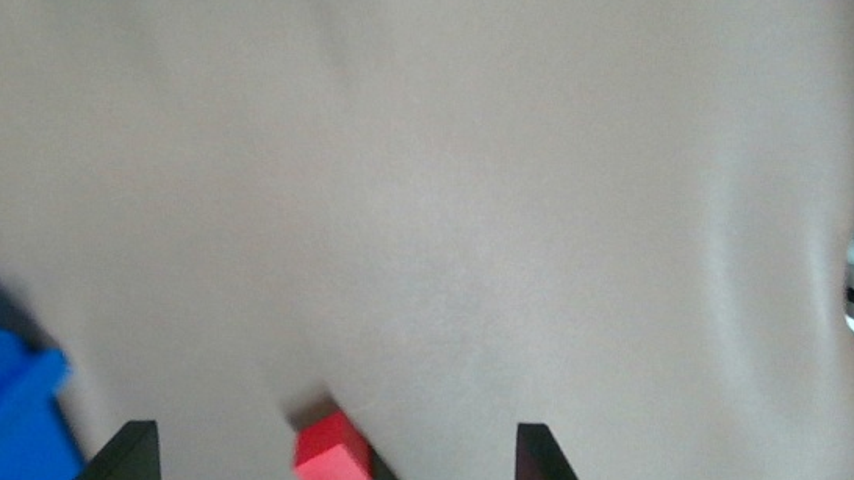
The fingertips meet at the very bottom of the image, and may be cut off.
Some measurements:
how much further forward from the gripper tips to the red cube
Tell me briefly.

18.1 cm more.

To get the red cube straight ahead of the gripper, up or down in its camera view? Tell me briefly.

Nudge it down.

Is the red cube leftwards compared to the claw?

yes

